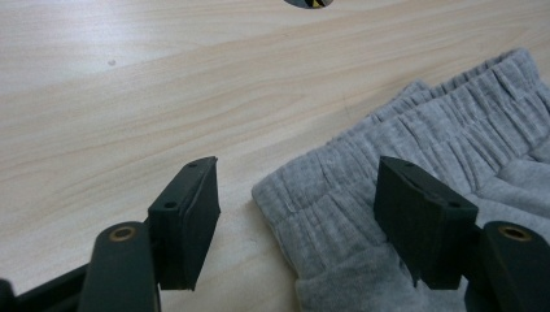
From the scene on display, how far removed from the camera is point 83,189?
124 millimetres

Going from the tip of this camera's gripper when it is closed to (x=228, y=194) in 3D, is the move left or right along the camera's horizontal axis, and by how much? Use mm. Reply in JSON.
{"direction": "left", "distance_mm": 32}

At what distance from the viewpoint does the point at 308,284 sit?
96 mm

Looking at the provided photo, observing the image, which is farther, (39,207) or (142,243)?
(39,207)

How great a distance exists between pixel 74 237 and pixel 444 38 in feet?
0.879

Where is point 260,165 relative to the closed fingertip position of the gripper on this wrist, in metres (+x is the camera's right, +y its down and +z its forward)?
(-0.017, -0.003, 0.031)

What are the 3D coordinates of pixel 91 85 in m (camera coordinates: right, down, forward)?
(-0.096, -0.037, 0.145)

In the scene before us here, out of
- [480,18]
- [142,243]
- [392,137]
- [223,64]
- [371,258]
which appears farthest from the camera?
[480,18]

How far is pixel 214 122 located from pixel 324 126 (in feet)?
0.202

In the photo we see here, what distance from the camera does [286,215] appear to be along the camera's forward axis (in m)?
0.109

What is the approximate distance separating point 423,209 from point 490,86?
0.429 feet

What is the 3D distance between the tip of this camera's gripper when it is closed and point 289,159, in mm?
36

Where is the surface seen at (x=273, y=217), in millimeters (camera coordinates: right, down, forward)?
(-1, 24, 111)

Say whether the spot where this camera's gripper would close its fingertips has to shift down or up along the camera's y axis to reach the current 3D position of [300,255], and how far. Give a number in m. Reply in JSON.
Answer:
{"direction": "down", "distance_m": 0.028}

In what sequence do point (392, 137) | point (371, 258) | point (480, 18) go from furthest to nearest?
1. point (480, 18)
2. point (392, 137)
3. point (371, 258)

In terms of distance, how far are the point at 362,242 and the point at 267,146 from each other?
2.82 inches

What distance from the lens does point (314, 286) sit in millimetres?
96

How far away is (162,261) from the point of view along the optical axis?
7.0cm

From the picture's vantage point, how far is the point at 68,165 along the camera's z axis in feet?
0.415

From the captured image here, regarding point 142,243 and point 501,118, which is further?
point 501,118

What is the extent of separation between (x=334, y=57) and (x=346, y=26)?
0.113 feet

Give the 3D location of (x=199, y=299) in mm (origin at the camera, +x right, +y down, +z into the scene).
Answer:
(-31, 59, 115)

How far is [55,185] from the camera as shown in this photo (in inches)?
4.81

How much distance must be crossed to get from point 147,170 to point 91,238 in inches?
1.40

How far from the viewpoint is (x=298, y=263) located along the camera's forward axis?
3.93 inches

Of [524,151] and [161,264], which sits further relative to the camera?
[524,151]

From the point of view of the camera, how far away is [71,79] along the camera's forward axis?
144 millimetres
